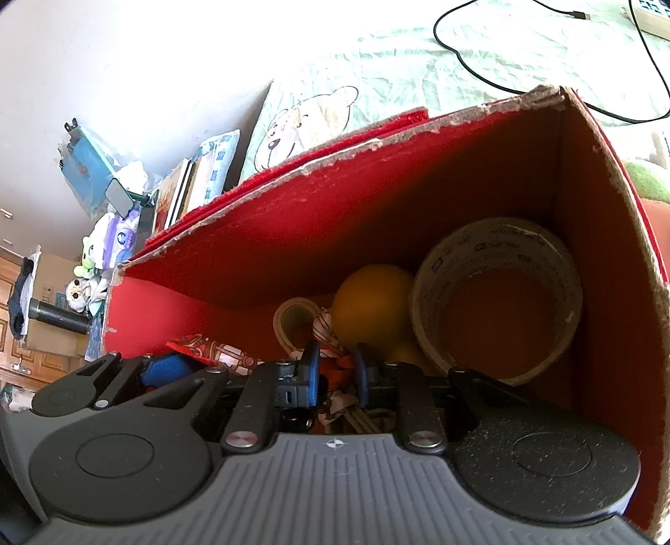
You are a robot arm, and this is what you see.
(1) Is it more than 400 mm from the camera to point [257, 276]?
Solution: nope
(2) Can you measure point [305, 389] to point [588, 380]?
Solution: 126 mm
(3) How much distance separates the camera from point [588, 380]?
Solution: 101 mm
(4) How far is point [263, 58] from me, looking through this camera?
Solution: 433 mm
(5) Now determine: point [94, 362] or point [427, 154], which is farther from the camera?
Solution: point [94, 362]
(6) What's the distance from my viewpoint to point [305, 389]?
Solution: 89 mm
